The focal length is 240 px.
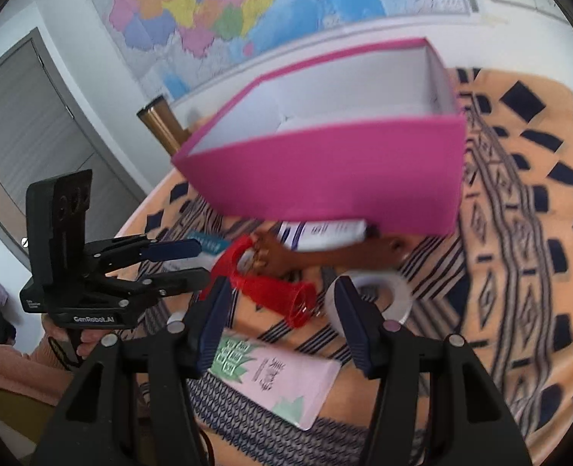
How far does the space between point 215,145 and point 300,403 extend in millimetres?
312

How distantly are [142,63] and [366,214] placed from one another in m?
0.785

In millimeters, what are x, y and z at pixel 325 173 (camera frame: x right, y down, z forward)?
(28, -42, 164)

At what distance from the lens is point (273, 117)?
15.43 inches

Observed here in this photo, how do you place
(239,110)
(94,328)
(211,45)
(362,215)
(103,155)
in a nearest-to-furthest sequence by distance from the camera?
(94,328) → (362,215) → (239,110) → (211,45) → (103,155)

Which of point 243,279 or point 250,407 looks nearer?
point 250,407

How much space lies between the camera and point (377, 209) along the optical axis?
0.562ft

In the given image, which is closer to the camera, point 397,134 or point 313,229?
point 397,134

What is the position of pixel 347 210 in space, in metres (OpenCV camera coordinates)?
(0.050, -0.018, 0.189)

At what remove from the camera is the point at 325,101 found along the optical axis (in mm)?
345

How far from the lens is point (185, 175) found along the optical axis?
0.852 feet

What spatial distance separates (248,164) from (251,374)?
163 mm

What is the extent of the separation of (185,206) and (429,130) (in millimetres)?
384

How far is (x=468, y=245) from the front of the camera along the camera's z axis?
5.56 inches

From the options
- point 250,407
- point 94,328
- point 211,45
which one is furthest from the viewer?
point 211,45

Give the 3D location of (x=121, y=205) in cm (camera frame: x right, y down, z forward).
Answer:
(-105.6, -16.6, 123.2)

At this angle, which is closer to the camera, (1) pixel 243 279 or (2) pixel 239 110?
(1) pixel 243 279

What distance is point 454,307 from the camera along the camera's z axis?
12.3cm

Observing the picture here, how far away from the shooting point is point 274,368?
13.8 cm

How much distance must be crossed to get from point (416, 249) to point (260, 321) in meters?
0.140

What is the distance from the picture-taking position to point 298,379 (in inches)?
5.11

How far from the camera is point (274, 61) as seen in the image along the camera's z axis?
36.1cm

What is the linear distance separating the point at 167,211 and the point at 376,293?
0.395 metres
